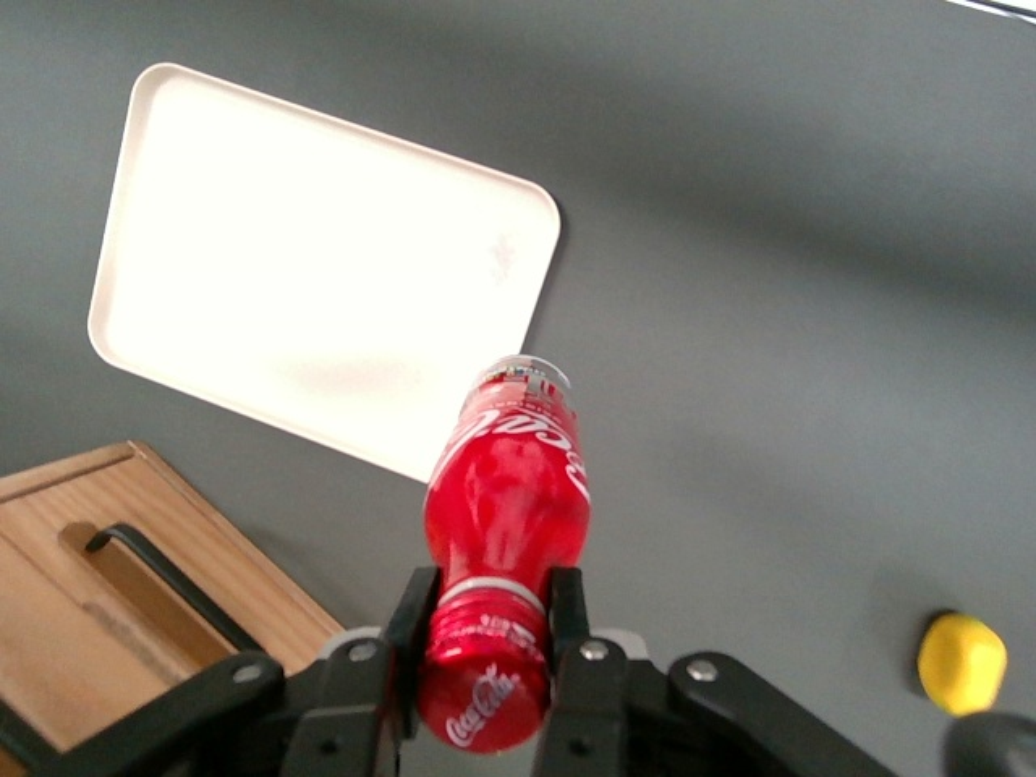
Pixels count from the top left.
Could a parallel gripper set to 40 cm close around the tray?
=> yes
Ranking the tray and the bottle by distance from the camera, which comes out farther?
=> the tray
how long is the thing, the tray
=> 37.6 cm
